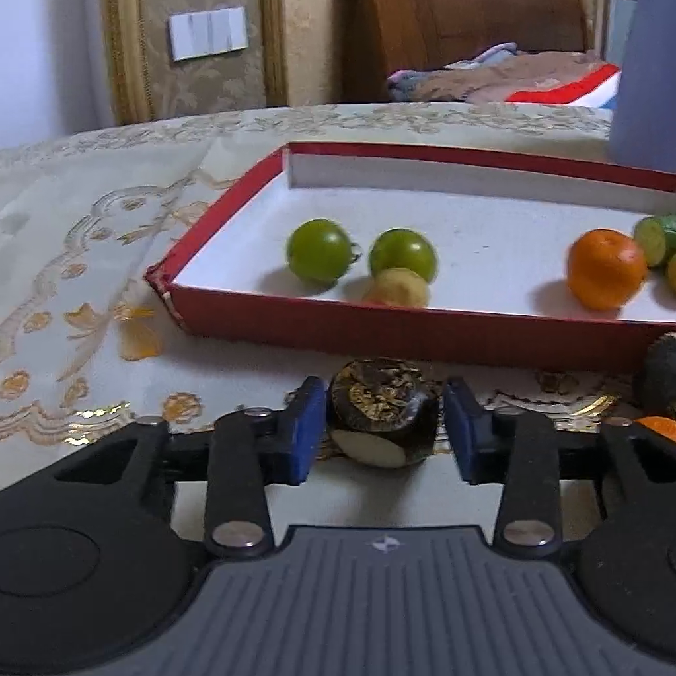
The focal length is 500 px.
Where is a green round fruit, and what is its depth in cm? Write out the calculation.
Location: (398, 249)
Edge pixels: (370, 251), (436, 257)
Span in the image = sqrt((436 - 370)^2 + (257 - 251)^2) = 66 px
Real span ≈ 3.2 cm
Depth = focal length * real span / span in the image = 500 * 3.2 / 66 = 24.2 cm
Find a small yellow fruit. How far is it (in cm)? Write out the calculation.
Location: (398, 287)
Edge pixels: (371, 284), (428, 290)
Span in the image = sqrt((428 - 371)^2 + (290 - 284)^2) = 57 px
Real span ≈ 2.5 cm
Depth = focal length * real span / span in the image = 500 * 2.5 / 57 = 21.9 cm
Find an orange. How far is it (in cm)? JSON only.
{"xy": [607, 261], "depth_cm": 22.4}
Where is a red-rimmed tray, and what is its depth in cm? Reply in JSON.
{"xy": [501, 219], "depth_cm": 32.9}
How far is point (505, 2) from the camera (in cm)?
159.3
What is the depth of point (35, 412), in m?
0.174
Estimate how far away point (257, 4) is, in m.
0.914
